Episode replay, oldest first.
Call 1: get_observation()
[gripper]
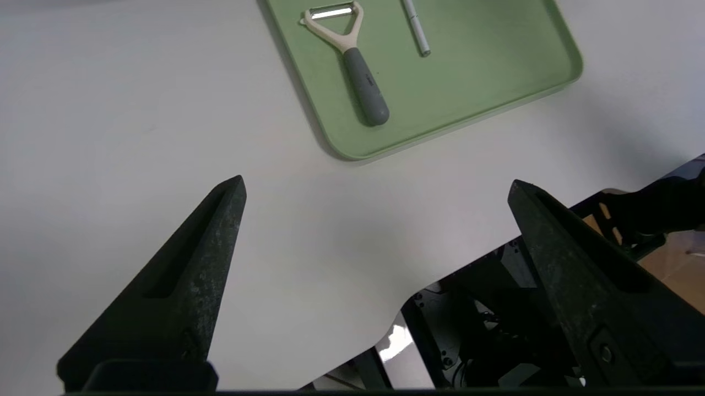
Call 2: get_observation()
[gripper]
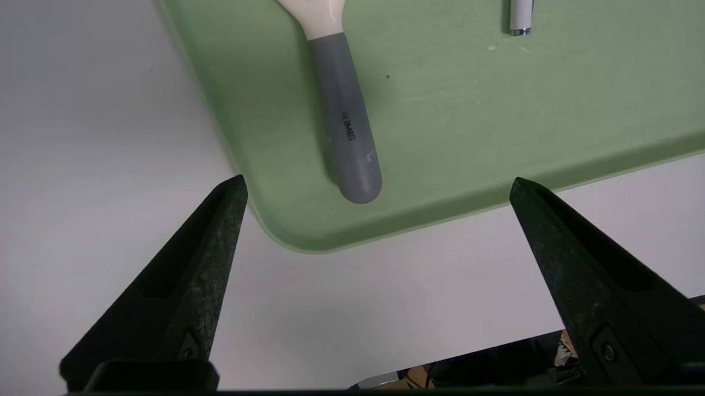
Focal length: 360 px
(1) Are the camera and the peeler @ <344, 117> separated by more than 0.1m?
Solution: yes
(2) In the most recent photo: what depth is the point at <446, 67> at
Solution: around 0.177m
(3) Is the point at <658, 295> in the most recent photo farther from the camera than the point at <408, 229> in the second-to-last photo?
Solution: no
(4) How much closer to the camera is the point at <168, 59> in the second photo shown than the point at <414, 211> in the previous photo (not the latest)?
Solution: 0.204m
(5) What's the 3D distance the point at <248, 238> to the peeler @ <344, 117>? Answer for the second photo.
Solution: around 0.100m
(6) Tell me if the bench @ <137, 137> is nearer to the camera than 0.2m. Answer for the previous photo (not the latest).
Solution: no
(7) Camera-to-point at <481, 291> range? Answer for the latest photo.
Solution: around 0.251m
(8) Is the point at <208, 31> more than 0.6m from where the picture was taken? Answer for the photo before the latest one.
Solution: no
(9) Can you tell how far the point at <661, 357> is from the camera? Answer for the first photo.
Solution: around 0.064m
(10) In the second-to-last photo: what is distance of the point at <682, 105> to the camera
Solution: around 0.530m
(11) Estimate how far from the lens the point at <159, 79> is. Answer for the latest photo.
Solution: around 0.171m
